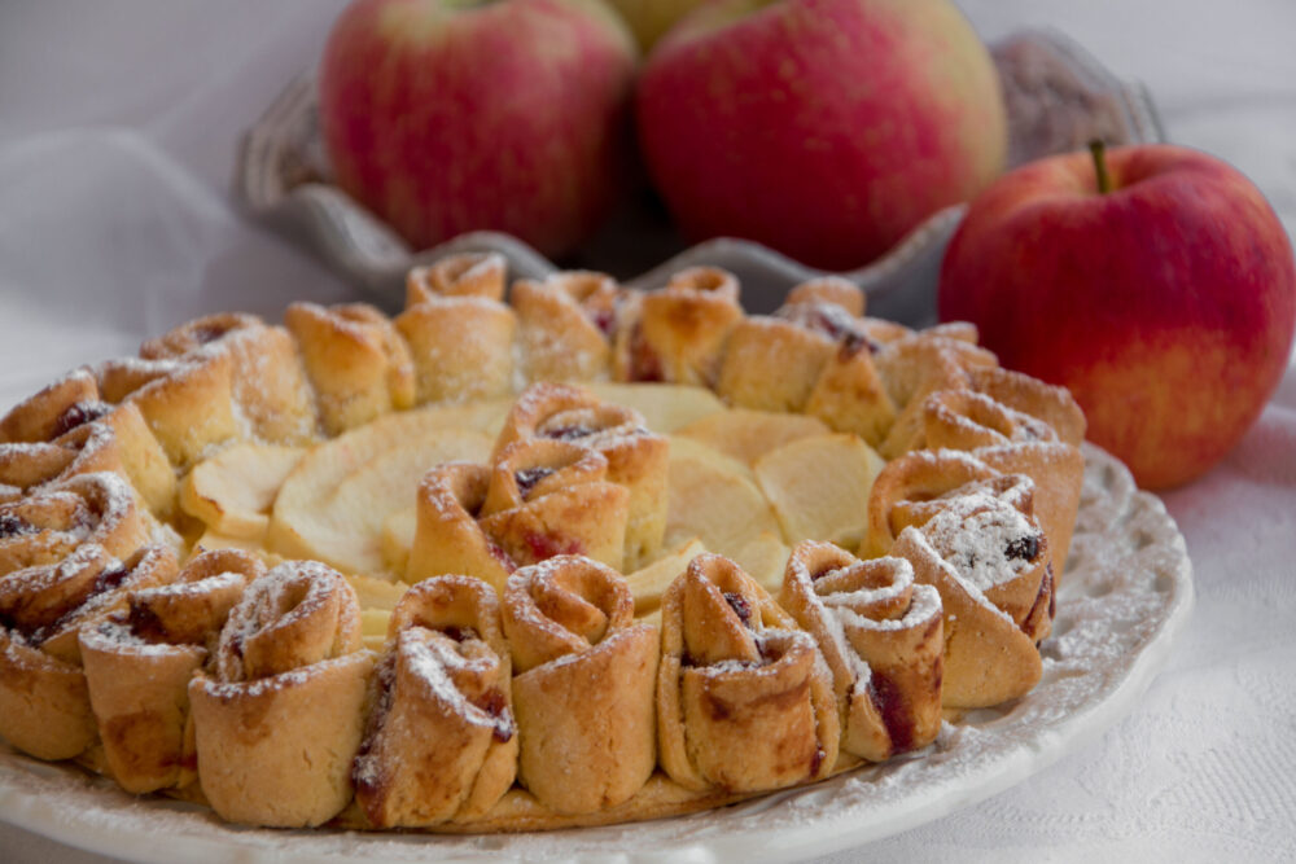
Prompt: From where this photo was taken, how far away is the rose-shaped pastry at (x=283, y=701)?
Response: 365 mm from the camera.

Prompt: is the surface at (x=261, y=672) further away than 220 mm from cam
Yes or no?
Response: yes

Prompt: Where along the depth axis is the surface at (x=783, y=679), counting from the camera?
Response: About 370 mm from the camera.

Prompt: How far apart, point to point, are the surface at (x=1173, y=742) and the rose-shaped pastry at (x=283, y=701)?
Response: It comes to 200 mm.

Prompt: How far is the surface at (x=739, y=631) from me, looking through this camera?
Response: The depth is 376 mm.

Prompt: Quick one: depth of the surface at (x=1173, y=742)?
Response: It's about 458 mm away.

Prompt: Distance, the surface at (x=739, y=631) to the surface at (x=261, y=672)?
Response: Straight line: 84 mm.

